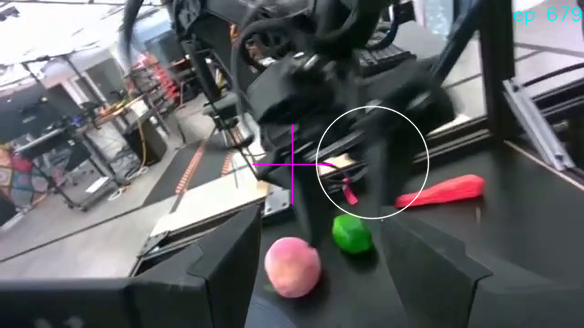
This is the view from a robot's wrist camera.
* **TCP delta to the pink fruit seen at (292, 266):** 1 inch to the left, then 7 inches down, then 8 inches forward
